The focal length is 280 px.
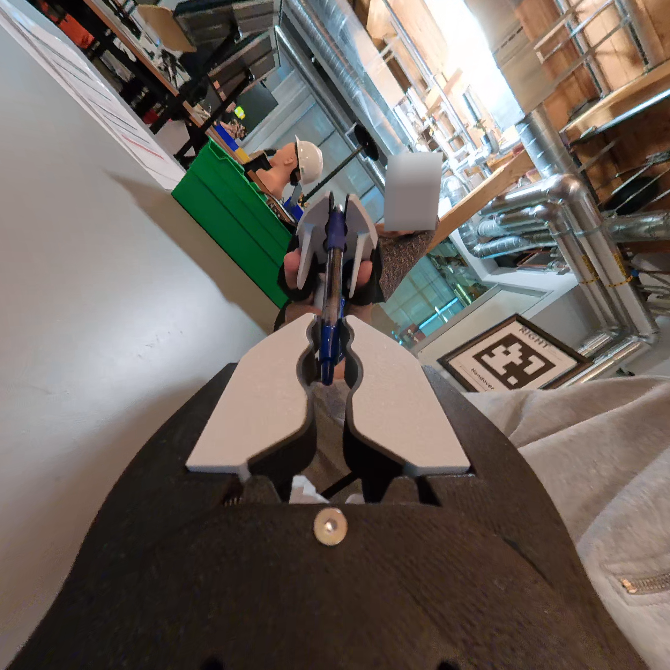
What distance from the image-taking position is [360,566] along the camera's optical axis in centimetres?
4.5

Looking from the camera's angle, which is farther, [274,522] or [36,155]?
[36,155]

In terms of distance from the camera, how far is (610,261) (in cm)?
217.3

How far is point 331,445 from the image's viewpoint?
29.7cm

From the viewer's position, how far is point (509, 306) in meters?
3.433

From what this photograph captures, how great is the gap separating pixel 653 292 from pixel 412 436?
12.368 ft

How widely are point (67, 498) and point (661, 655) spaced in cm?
30.8

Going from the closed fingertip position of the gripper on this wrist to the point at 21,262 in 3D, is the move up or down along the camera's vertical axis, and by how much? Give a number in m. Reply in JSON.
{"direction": "up", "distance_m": 0.029}

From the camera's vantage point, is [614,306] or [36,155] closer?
[36,155]

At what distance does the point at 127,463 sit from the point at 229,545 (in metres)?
0.113

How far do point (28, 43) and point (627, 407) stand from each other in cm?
82.3

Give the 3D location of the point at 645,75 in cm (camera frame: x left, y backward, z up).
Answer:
(-218.7, -197.8, 182.3)

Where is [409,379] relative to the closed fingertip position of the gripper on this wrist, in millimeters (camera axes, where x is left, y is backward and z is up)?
(-24, 57, -24)

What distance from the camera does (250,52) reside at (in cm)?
109.7

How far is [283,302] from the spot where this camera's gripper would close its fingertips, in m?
0.366

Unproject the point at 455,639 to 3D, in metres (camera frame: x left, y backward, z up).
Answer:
(-0.016, -0.038, -0.042)

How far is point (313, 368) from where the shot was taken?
106 mm

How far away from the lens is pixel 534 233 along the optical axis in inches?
120.86

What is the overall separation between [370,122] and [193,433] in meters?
5.861

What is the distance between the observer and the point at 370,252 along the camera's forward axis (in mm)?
231

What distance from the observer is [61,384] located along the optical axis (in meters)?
0.127

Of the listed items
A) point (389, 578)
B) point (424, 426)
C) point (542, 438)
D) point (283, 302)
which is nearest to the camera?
point (389, 578)

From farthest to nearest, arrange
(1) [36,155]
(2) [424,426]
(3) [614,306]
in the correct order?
(3) [614,306] → (1) [36,155] → (2) [424,426]

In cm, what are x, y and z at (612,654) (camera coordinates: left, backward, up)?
(-3.9, -4.0, -4.5)

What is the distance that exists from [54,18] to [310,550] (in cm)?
566.2

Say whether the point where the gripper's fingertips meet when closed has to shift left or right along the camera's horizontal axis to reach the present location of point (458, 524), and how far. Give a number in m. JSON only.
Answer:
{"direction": "right", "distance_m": 0.023}

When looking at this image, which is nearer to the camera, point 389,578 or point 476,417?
point 389,578
